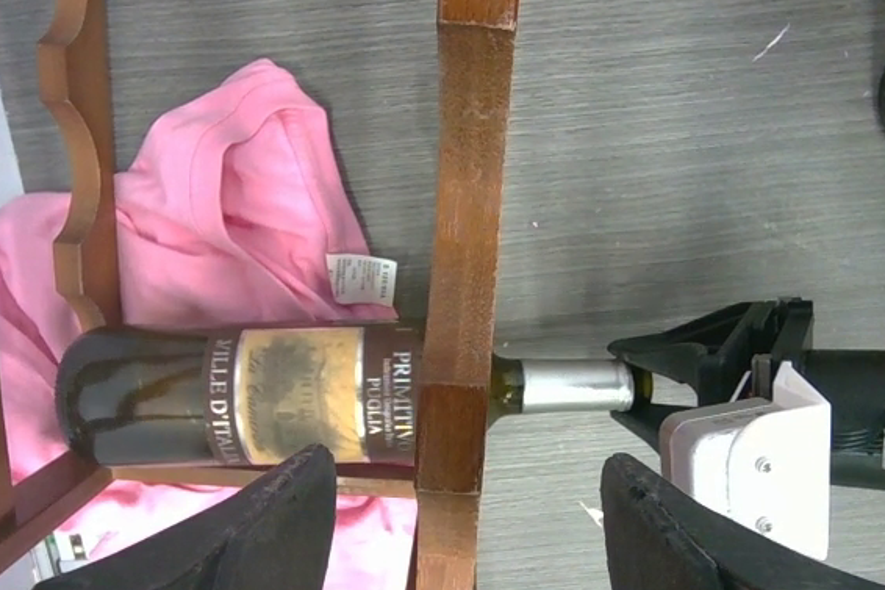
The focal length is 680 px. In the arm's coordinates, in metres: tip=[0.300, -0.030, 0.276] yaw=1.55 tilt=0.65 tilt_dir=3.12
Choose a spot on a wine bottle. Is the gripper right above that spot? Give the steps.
Wine bottle: at (221, 396)
Where the gripper would land: (465, 457)
Offset right in the image ≈ -0.120 m
Offset up in the image ≈ -0.031 m (measured in the arm's xy plane; from this camera angle, the point appears above the landing spot)
Image right, in the arm's axes = (cos(yaw), sin(yaw)) = (cos(1.55), sin(1.55)) = (0.021, 1.000)
Image up, in the arm's axes = (-sin(yaw), cos(yaw)) = (-1.000, 0.021)
Move = offset right * image right + offset up * image up = -0.120 * (0.021, 1.000) + (-0.031) * (-1.000, 0.021) = (0.028, -0.121) m
New position = tip + move = (0.300, -0.030) + (0.028, -0.121) = (0.328, -0.151) m
Distance to move = sqrt(0.028^2 + (-0.121)^2) = 0.124 m
Lined up (within 0.02 m)? 0.124 >= 0.02, so no
